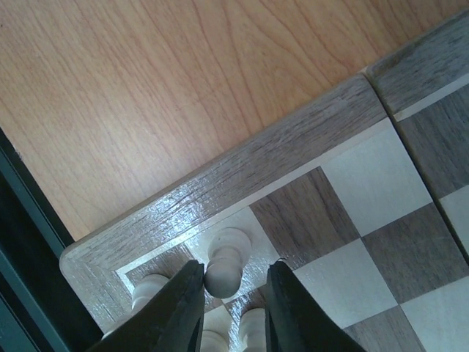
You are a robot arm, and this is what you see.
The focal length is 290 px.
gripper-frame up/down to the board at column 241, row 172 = 2.7 centimeters up.
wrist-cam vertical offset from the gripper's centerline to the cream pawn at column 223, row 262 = 0.6 centimeters up.
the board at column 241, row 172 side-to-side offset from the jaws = 0.1 centimeters right.
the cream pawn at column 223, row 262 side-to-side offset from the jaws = 0.5 centimeters left.
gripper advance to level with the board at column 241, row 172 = 2.5 centimeters.
